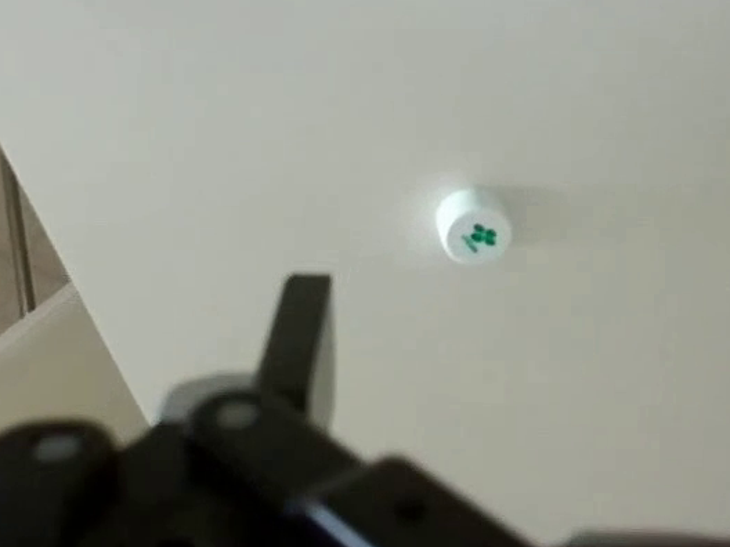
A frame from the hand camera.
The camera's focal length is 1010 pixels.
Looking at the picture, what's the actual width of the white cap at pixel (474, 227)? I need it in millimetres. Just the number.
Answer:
29
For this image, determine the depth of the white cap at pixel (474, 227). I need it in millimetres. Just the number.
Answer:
422
